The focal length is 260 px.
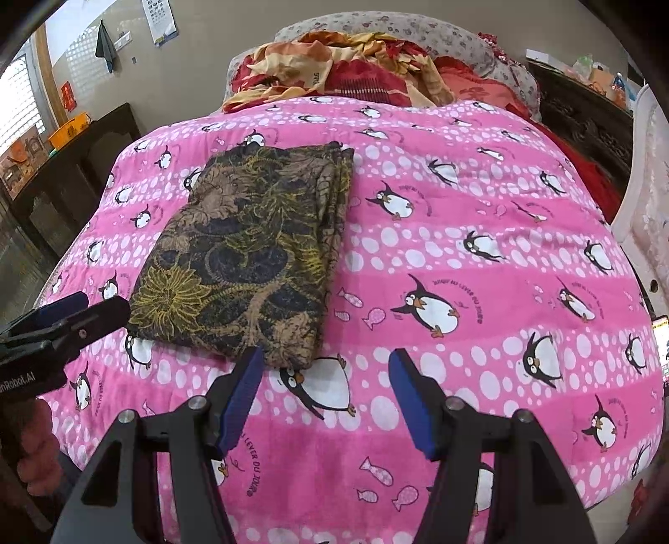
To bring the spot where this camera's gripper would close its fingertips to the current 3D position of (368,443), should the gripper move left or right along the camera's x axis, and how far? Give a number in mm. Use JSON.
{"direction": "right", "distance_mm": 28}

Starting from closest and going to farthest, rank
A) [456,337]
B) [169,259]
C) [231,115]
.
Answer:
[456,337], [169,259], [231,115]

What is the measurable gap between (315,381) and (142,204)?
1.345 ft

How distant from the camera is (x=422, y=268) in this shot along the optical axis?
0.722 feet

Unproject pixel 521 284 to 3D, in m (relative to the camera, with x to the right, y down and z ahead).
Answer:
(0.188, 0.000, 0.191)

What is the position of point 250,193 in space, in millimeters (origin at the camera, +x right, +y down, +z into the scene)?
(-87, -109, 281)

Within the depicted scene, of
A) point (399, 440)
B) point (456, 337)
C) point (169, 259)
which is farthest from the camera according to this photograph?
point (169, 259)

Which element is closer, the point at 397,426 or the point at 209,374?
the point at 397,426

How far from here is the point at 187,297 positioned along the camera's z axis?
196 millimetres

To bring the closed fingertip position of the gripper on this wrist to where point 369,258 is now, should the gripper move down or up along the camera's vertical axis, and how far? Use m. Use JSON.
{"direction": "up", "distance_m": 0.062}

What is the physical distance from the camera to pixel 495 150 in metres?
0.297

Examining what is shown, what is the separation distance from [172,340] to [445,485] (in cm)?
20.9

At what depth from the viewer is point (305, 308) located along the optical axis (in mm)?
174

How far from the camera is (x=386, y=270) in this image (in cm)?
22.7

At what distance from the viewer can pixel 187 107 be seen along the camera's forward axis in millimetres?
1112

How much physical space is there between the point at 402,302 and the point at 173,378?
0.205m

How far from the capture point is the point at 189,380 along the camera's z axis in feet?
0.588

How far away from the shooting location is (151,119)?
115.0cm

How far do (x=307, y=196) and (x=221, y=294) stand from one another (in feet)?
0.407

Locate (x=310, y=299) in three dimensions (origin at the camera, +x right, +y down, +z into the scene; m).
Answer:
(-0.010, 0.010, 0.178)

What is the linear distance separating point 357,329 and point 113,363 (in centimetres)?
25.2

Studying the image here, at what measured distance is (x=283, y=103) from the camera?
433 mm

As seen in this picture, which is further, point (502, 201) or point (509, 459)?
point (502, 201)

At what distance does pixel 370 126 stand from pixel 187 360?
408mm

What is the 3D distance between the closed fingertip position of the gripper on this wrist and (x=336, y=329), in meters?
0.068

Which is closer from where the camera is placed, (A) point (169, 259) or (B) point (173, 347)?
(B) point (173, 347)

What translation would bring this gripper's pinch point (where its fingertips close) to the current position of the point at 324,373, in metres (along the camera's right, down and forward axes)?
(-0.001, 0.027, 0.046)
